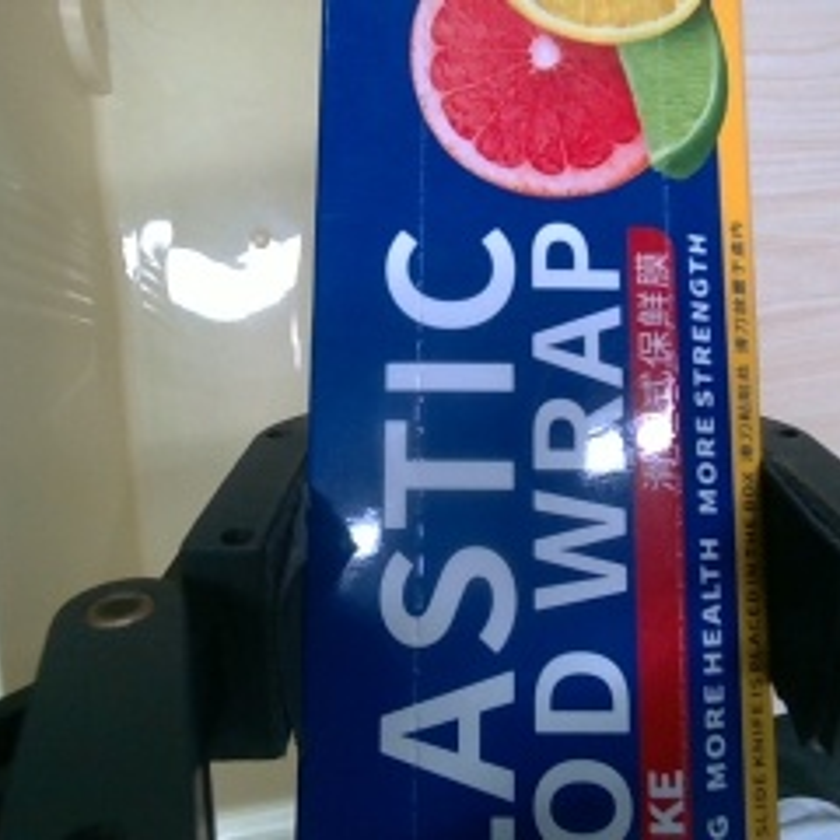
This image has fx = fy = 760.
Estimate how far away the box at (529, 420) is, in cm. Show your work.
Actual span: about 5.2 cm
Opposite edges: (309, 420), (761, 420)
Span in pixels = 761 - 309 = 452 px
Depth = focal length * actual span / span in pixels = 760 * 5.2 / 452 = 8.7 cm
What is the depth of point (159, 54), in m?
0.350
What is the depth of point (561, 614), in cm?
8.3
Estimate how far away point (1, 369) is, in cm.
22.6
